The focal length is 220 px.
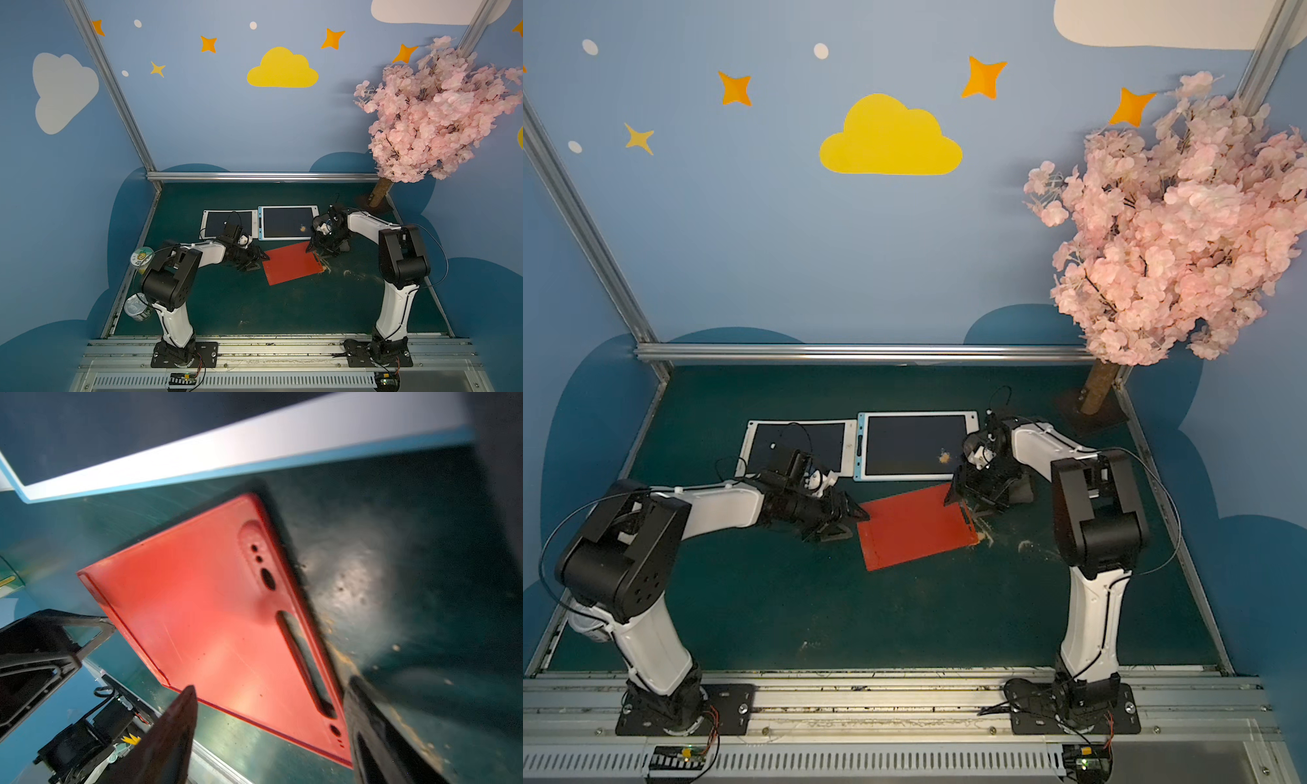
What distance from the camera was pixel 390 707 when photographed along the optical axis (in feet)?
0.294

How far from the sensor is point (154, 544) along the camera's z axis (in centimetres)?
11.0

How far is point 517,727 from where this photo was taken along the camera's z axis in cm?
6.7

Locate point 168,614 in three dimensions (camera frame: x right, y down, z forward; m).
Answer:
(-0.060, 0.015, 0.143)

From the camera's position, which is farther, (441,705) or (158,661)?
(158,661)

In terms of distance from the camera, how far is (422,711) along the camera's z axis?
0.082 meters

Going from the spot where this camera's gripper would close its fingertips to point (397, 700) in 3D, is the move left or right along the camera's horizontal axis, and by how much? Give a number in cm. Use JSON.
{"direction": "right", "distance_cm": 5.0}

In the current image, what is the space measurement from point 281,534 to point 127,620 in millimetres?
183

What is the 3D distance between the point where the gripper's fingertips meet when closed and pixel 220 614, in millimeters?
44

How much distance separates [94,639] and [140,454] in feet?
0.636

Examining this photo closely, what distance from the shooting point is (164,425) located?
2.80 inches

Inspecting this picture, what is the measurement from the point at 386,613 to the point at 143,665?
282 millimetres

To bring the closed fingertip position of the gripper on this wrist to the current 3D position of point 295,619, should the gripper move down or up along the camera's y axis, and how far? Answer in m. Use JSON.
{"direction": "up", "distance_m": 0.035}

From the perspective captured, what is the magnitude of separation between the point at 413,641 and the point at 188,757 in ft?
0.313

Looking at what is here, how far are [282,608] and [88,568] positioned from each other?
178 mm

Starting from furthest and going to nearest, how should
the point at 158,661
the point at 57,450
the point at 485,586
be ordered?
the point at 158,661, the point at 57,450, the point at 485,586

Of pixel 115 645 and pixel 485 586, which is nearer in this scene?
pixel 485 586

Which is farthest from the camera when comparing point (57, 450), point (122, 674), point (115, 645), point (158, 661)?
point (122, 674)

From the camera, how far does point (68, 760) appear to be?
41.8 cm

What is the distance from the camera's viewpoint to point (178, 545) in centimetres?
9.9

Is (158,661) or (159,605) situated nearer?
(159,605)

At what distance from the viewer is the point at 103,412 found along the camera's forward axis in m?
0.081

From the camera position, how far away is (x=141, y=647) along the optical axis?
0.221m

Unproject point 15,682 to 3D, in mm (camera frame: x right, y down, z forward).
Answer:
(-182, 65, 169)

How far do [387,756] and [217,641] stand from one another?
0.296 feet

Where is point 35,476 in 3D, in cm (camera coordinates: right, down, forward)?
(-14.6, -6.7, 14.1)

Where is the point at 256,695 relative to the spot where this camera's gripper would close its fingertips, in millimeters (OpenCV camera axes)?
(-5, 15, 42)
